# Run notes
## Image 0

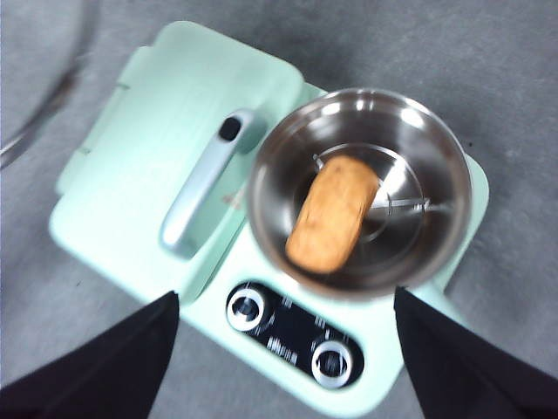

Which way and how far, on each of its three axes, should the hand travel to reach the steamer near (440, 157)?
Move the gripper 10.0 cm right, 1.0 cm up and 14.8 cm forward.
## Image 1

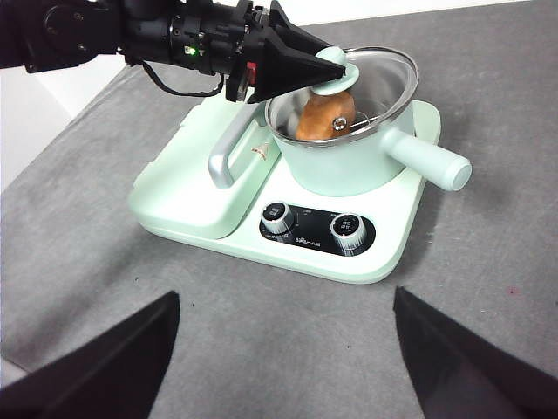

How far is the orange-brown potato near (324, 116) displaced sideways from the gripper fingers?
3.9 cm right.
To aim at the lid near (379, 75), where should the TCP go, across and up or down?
Shift 9.9 cm right and 5.2 cm up.
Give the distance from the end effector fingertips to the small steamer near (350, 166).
Something like 28.8 cm.
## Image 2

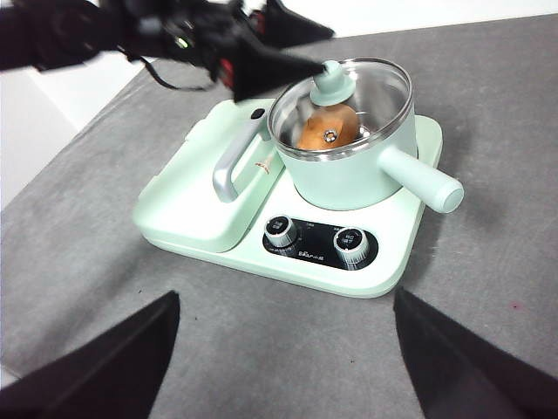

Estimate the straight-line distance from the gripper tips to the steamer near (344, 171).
It measures 28.1 cm.
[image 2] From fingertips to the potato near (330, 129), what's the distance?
Close to 31.3 cm.
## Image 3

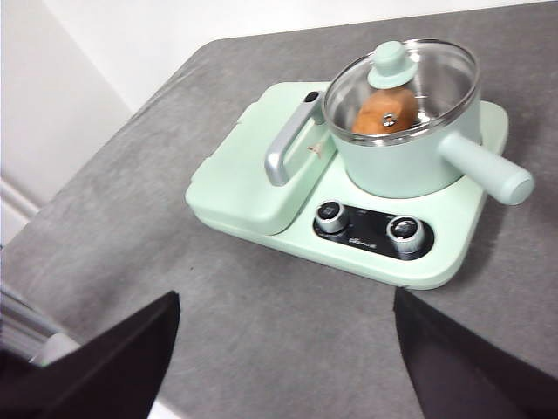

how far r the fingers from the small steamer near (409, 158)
29.0 cm.
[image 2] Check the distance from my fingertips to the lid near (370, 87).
The lid near (370, 87) is 36.1 cm away.
